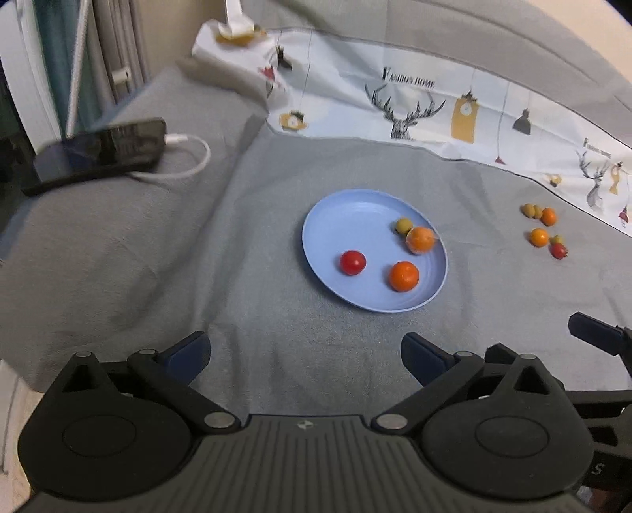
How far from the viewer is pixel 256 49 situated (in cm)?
43.7

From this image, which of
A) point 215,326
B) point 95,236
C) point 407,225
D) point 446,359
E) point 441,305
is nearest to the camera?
point 446,359

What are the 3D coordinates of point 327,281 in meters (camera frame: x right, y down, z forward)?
(0.023, 0.019, 0.346)

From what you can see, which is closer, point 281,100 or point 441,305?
point 441,305

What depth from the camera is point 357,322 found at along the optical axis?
32.4 cm

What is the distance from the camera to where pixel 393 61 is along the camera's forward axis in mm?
487

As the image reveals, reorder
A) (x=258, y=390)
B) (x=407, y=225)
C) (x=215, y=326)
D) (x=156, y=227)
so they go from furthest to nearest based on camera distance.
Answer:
(x=407, y=225)
(x=215, y=326)
(x=258, y=390)
(x=156, y=227)

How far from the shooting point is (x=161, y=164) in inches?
9.30

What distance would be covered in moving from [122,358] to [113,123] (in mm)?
252

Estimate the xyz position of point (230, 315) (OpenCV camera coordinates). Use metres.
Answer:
(-0.084, 0.055, 0.312)

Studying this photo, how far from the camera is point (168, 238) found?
24.6cm

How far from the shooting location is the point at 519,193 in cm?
47.6

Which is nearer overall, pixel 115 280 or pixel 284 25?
pixel 115 280

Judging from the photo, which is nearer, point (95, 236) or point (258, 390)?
point (95, 236)

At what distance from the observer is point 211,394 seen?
0.872 ft

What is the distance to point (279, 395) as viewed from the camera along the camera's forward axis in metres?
0.27

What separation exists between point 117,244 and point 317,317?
8.52 inches

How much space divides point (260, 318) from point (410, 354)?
0.21m

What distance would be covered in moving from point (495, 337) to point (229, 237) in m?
0.38

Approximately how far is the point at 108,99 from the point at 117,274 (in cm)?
72.2

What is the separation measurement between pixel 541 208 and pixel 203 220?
0.63 meters

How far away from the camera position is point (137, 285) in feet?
0.68

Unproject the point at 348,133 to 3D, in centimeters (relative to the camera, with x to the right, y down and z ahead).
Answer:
(8.4, -26.7, 55.2)
